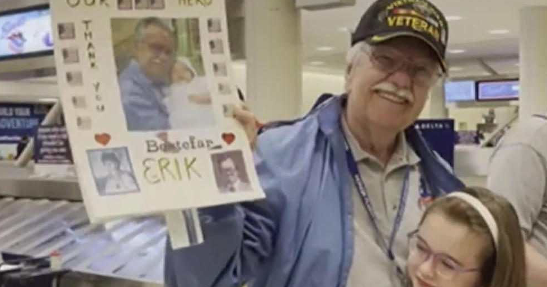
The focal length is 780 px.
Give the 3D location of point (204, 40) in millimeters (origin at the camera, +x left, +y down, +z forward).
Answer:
(108, -162, 1226)

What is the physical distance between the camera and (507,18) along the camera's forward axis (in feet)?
37.4

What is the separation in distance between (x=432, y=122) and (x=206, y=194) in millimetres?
3441

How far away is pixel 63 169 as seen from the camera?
579 centimetres

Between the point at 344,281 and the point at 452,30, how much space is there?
461 inches

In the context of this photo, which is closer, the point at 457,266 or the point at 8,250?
the point at 457,266

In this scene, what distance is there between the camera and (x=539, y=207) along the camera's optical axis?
2.00 m

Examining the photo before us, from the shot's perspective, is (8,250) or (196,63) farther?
(8,250)

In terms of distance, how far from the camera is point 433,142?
4.52m

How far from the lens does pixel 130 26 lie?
1.18m

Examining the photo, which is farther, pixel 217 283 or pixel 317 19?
pixel 317 19

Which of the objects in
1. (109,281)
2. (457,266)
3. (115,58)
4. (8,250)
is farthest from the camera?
(8,250)

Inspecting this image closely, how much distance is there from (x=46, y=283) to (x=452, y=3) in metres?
7.21

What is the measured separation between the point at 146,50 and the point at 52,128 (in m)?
4.76

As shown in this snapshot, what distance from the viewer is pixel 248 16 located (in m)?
5.11

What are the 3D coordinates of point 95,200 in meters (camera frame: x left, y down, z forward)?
(0.24, 0.08, 1.06)

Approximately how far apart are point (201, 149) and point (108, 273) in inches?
122

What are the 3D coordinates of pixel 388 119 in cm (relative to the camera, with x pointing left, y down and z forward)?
(-22, -4, 146)

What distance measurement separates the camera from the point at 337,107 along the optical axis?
5.16ft

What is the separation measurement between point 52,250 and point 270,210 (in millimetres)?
3578

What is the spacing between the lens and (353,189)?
1.50 metres

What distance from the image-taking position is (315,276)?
140cm

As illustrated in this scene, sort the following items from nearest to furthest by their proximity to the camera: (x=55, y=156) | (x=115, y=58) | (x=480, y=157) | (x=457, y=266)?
(x=115, y=58) < (x=457, y=266) < (x=55, y=156) < (x=480, y=157)
